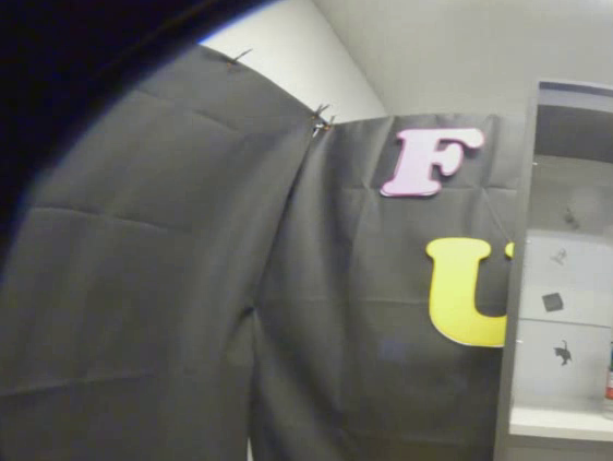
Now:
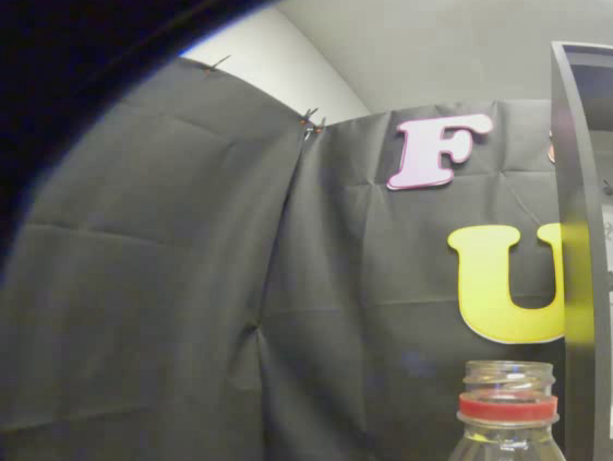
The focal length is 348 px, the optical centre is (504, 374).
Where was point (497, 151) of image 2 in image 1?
[484, 166]
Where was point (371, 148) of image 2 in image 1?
[371, 152]
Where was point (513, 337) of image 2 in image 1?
[472, 339]
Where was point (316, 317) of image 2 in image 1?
[306, 307]
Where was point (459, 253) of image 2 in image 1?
[435, 261]
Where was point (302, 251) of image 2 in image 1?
[300, 246]
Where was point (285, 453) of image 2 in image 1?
[267, 424]
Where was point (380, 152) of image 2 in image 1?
[378, 157]
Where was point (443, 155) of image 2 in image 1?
[434, 167]
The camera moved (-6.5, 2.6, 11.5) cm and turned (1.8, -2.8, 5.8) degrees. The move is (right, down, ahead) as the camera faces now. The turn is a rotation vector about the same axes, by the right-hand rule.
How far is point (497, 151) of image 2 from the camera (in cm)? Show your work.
In image 1: (484, 166)
Lens distortion: too large to triangulate
Depth ≈ 75.2 cm
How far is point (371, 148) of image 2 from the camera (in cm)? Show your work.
In image 1: (371, 152)
Lens distortion: too large to triangulate
Depth ≈ 76.8 cm
